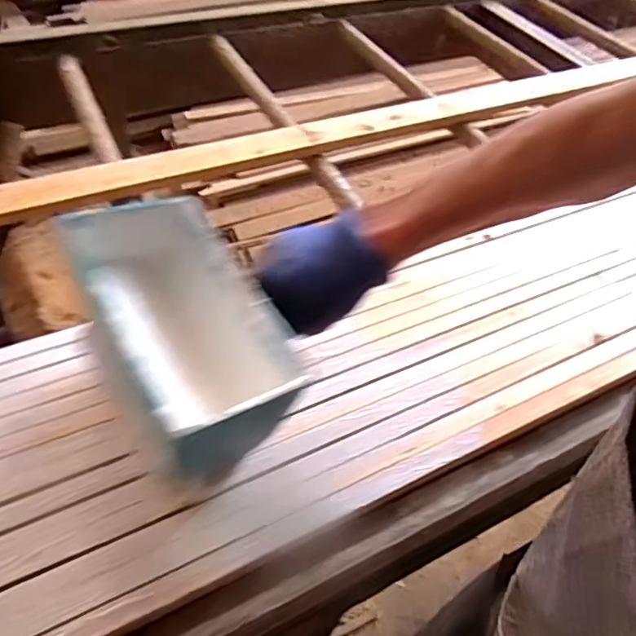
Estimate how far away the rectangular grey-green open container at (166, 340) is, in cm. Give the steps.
Edge pixels: (71, 212), (225, 477)
Physical size: about 21.7 cm
Size in pixels = sqrt((225 - 71)^2 + (477 - 212)^2) = 306 px
Focal length: about 530 px
Distance = focal length * physical size / size in pixels = 530 * 21.7 / 306 = 37.6 cm
